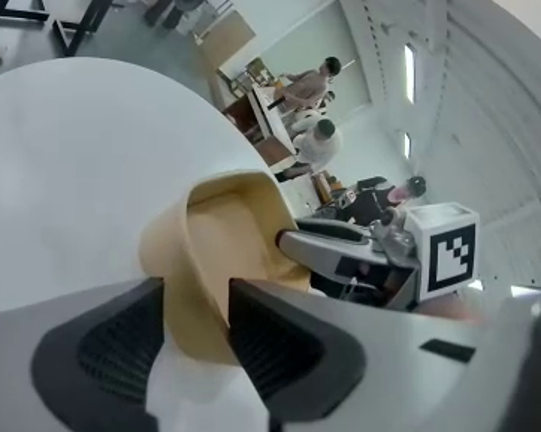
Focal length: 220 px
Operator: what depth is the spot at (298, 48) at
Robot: Close to 147 in.
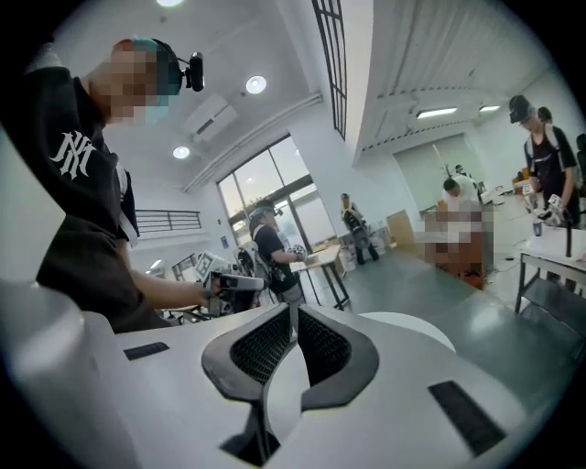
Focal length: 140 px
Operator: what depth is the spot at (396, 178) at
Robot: Close to 126 in.
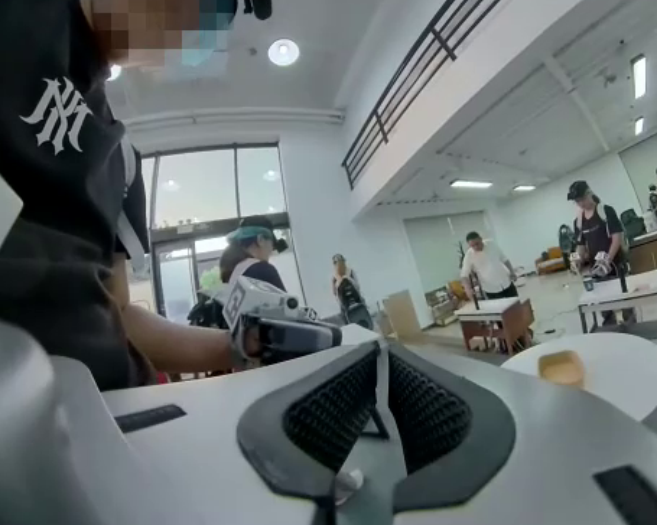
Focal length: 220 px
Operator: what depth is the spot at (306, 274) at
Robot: Close to 162 in.
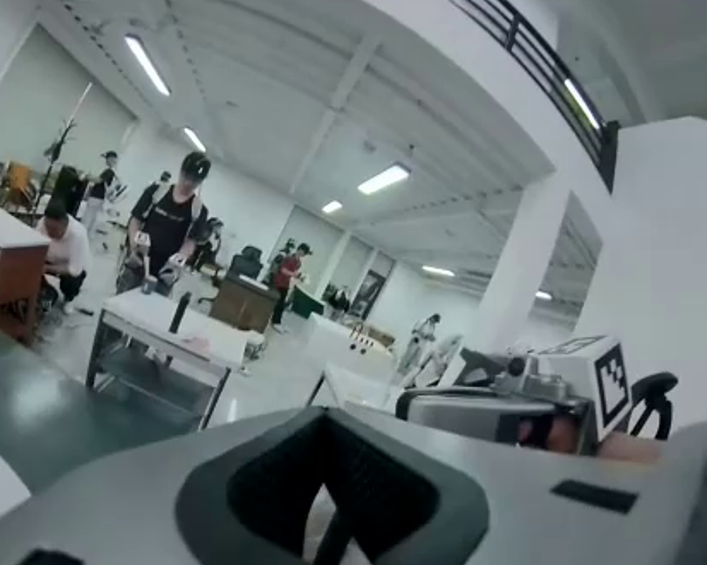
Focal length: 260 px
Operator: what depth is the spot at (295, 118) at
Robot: Close to 115 in.
